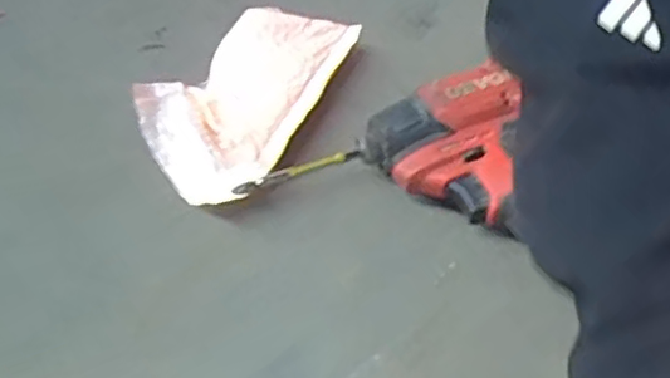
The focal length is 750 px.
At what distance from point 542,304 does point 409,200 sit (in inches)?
4.39

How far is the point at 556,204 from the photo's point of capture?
23.7cm

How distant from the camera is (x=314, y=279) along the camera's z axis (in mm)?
443

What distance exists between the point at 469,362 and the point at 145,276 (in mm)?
201

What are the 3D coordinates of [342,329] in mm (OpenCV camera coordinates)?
(4, 79, 423)

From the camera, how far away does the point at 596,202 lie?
8.68 inches

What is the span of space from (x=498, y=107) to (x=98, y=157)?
30.5 cm

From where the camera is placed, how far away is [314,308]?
1.411 ft

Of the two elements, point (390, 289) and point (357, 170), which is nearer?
point (390, 289)

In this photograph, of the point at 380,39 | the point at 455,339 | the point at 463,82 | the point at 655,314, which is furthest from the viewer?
the point at 380,39

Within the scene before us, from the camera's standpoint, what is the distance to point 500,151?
453 mm

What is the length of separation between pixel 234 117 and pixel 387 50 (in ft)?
0.491

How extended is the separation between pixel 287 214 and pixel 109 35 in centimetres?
26.2

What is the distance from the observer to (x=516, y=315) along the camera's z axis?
42.2 cm

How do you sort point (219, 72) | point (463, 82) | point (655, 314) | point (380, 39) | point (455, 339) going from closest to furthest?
point (655, 314) → point (455, 339) → point (463, 82) → point (219, 72) → point (380, 39)

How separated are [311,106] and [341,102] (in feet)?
0.087

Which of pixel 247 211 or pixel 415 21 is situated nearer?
pixel 247 211

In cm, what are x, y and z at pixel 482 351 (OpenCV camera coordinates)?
(8.0, 8.8, 41.1)

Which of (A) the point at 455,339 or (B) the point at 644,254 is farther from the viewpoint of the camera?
(A) the point at 455,339

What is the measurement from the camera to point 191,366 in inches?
16.37

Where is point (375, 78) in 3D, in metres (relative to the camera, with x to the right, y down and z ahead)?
(0.030, -0.084, 0.570)

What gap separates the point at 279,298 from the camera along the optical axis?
17.08 inches

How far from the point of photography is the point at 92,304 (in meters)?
0.448
